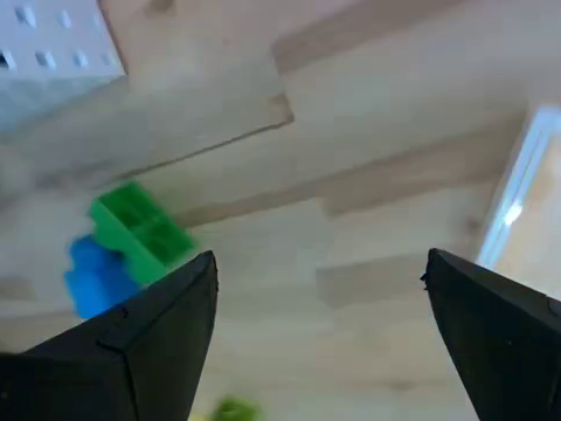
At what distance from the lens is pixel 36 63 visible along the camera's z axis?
17.9cm

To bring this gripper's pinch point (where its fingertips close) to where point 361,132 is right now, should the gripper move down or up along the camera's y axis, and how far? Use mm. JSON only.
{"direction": "up", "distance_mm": 58}

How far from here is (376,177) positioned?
200mm

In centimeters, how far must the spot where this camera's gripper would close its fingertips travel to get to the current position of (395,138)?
10.7

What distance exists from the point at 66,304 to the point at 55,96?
191 millimetres

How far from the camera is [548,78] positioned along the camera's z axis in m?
0.158

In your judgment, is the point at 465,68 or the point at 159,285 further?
the point at 465,68

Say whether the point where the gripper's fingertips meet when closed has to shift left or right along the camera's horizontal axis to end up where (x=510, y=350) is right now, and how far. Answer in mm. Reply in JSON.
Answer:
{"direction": "right", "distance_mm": 29}

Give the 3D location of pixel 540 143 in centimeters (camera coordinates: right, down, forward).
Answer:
(10.8, -2.8, 15.2)

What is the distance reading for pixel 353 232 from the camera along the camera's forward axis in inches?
8.51

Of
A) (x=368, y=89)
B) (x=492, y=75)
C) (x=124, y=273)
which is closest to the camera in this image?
(x=492, y=75)

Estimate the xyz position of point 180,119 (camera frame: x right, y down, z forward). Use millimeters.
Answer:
(-60, -54, 231)

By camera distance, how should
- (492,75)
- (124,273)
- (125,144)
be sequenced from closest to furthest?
(492,75) → (125,144) → (124,273)

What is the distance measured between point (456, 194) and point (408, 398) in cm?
14.1

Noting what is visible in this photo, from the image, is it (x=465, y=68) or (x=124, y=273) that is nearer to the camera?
(x=465, y=68)

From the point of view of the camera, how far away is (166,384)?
7.3 centimetres

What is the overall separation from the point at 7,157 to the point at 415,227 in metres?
0.300

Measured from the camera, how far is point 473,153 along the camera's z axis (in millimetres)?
179

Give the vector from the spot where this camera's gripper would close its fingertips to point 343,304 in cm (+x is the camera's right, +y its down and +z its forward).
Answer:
(2.4, 4.1, 12.8)

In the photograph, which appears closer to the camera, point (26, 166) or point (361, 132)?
point (361, 132)

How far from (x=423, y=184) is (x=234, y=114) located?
0.110 metres

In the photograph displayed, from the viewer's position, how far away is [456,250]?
0.199 m

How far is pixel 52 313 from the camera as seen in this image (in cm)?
34.9

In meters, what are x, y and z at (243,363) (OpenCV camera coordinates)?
(-0.027, 0.114, 0.285)

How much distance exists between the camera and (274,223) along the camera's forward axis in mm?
233

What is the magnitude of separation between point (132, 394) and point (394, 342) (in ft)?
0.662
